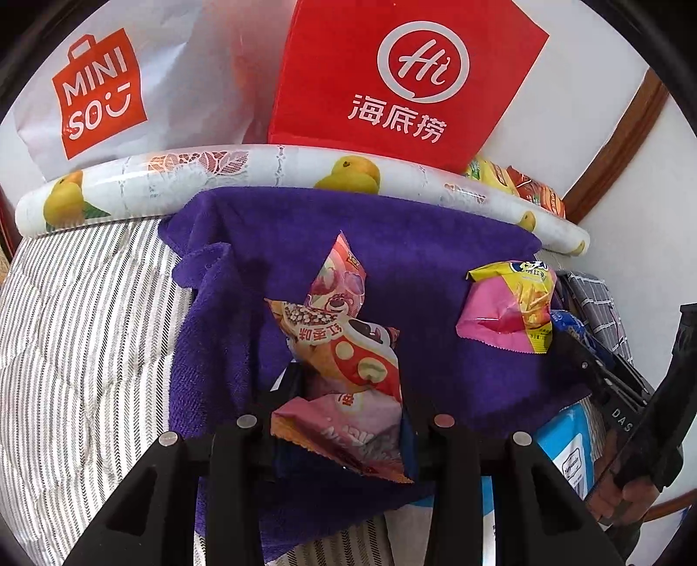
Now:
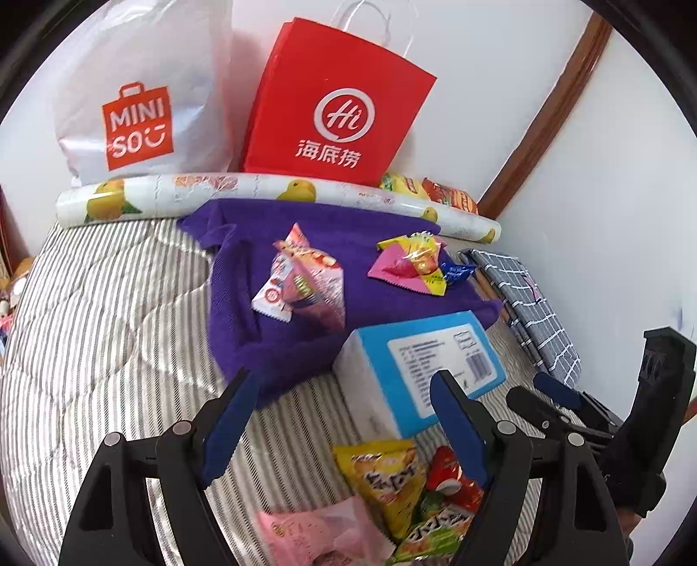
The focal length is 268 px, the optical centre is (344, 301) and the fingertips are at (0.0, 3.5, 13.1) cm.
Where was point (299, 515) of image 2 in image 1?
out of view
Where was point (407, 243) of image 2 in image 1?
[516, 281]
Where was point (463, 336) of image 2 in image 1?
[571, 459]
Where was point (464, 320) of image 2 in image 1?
[576, 428]
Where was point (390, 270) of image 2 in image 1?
[488, 324]
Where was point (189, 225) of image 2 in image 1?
[172, 232]
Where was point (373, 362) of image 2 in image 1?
out of view
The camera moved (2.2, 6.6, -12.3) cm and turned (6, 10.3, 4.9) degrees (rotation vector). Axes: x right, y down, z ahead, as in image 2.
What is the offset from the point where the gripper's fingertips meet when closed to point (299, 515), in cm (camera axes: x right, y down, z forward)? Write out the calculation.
Same point in image 1: out of view, so can't triangulate
Depth by eye: about 13.1 cm
Right of the camera: about -2.9 cm
Down from the camera: about 13.8 cm
Offset = (right, down, depth) - fingertips = (-2.9, 13.8, 13.1) - (0.0, 3.5, 13.1) = (-2.9, 10.3, 0.0) cm
Is that point where the fingertips would close? no
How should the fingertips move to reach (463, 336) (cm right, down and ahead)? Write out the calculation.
Same point in image 1: (571, 459)
Lens distortion: too large to triangulate
Depth by eye: about 23.8 cm
Right of the camera: about 11.5 cm
Down from the camera: about 3.3 cm
Offset = (right, down, depth) - fingertips = (11.5, 3.3, 23.8) - (0.0, 3.5, 13.1) = (11.5, -0.2, 10.7) cm
Is that point where the fingertips would close? no
